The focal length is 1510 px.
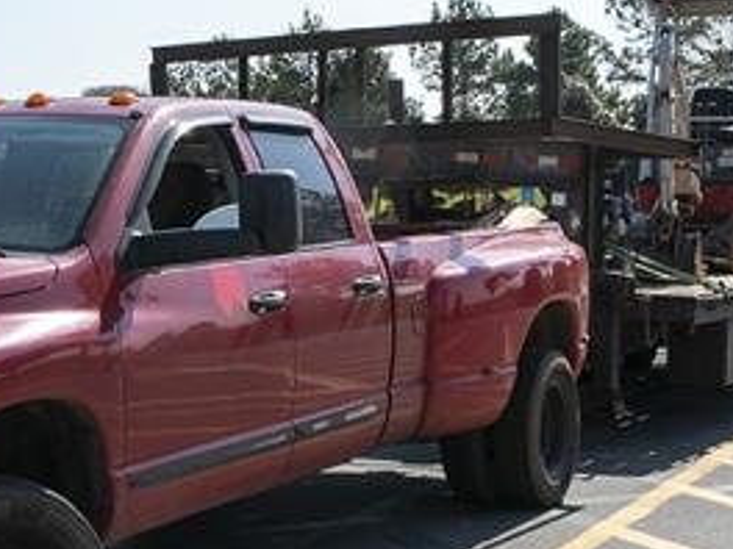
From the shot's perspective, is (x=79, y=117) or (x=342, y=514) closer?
(x=79, y=117)

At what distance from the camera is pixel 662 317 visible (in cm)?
944

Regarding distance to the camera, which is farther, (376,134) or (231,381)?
(376,134)

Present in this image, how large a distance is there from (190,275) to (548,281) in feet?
9.17

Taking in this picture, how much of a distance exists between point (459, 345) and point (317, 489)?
1760mm

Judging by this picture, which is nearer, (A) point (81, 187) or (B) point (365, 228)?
(A) point (81, 187)

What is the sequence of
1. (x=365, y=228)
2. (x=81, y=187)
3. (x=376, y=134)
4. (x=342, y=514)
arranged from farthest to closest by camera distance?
(x=376, y=134), (x=342, y=514), (x=365, y=228), (x=81, y=187)

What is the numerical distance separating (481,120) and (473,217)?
62cm

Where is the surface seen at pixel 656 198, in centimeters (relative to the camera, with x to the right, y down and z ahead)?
(224, -59, 1161)

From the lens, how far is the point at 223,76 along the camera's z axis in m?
11.4

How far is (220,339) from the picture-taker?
529 centimetres

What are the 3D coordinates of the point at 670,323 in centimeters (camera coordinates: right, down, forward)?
(192, 30, 952)

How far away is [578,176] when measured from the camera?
935 centimetres

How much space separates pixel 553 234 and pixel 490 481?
1357 mm

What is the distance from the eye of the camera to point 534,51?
29.1 feet

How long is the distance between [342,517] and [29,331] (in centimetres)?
338

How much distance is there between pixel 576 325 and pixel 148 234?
3.51m

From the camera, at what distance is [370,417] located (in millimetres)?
6296

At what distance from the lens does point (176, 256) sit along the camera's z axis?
200 inches

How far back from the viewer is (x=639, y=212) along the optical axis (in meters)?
11.5

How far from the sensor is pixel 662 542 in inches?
275

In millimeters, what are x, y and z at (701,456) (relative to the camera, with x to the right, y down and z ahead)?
(2050, 1112, 9269)

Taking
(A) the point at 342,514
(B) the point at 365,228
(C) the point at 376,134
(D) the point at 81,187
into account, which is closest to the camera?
(D) the point at 81,187
